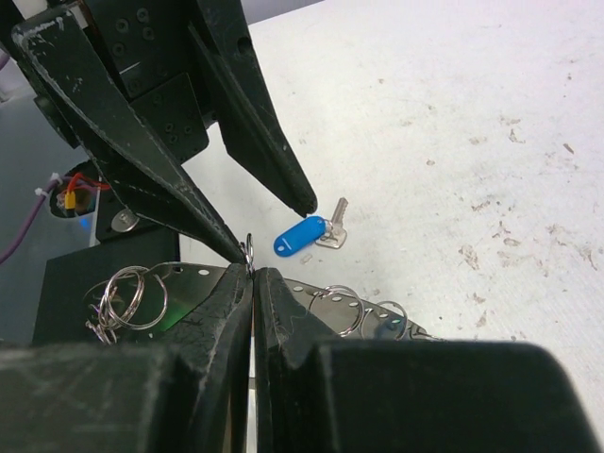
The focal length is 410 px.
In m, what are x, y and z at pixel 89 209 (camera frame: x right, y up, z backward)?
(-0.226, 0.018, -0.414)

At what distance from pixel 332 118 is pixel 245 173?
0.112m

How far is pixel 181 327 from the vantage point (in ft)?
0.283

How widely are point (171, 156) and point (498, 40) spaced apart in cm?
44.4

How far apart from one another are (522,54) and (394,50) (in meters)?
0.133

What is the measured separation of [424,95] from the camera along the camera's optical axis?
0.437 metres

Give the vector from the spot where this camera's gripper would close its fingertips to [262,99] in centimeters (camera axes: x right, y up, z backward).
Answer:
(0.0, 7.5, -3.4)

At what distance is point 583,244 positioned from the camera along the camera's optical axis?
0.310 meters

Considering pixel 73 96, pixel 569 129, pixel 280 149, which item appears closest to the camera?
pixel 73 96

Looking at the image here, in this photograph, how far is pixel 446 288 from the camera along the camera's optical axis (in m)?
0.306

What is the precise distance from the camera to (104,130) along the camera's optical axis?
0.501ft

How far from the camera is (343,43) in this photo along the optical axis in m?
0.525

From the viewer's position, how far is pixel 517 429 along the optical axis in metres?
0.032

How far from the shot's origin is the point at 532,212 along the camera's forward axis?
13.12 inches

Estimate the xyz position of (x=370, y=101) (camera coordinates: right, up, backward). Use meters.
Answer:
(0.072, 0.134, -0.447)

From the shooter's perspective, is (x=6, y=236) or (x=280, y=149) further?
(x=6, y=236)

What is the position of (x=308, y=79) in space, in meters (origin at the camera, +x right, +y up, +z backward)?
(0.006, 0.175, -0.492)

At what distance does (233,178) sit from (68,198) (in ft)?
0.584

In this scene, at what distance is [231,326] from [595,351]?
26.9 centimetres

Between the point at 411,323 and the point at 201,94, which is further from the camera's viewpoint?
the point at 411,323

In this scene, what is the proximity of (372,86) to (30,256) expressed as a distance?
405 mm

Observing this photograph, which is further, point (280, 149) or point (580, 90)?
point (580, 90)

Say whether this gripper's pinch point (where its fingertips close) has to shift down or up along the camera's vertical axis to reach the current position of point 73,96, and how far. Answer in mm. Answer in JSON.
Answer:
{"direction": "up", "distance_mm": 66}

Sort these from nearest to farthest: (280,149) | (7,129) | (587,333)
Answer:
1. (280,149)
2. (587,333)
3. (7,129)

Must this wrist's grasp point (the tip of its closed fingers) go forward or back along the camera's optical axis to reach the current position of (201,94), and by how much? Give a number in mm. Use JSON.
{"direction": "forward", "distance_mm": 59}

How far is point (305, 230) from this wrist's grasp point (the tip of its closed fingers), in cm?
20.5

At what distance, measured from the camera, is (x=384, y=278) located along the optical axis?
318 mm
